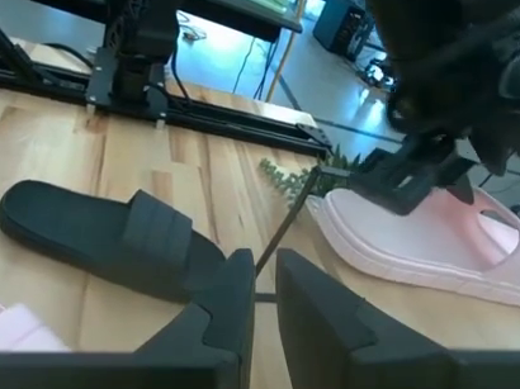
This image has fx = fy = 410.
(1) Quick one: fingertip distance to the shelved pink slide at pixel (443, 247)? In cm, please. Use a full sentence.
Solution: Measured at the fingertips, my distance to the shelved pink slide at pixel (443, 247) is 28.2 centimetres.
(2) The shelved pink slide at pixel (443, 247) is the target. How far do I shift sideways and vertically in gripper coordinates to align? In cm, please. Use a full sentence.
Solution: To center the shelved pink slide at pixel (443, 247) on the tool axis, the gripper moves 16.4 centimetres right and 10.8 centimetres down.
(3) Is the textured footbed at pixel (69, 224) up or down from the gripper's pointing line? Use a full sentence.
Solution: For pointing at the textured footbed at pixel (69, 224), the required vertical shift in the gripper's own frame is down.
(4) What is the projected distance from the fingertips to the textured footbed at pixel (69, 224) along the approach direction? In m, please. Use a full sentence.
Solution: The axial distance from the jaws to the textured footbed at pixel (69, 224) is 0.274 metres.
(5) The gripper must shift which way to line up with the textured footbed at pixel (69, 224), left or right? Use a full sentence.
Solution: Measured against the claw, the textured footbed at pixel (69, 224) lies left.
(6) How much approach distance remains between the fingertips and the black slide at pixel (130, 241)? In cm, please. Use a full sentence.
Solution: Along where the gripper points, the separation between its tips and the black slide at pixel (130, 241) is 24.4 centimetres.
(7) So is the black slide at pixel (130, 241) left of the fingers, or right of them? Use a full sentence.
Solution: Measured against the claw, the black slide at pixel (130, 241) lies left.
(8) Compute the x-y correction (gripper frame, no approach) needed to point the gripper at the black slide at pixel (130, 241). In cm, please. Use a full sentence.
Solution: Aligning the claw with the black slide at pixel (130, 241) in the end effector's frame takes 10.6 centimetres left and 12.4 centimetres down.
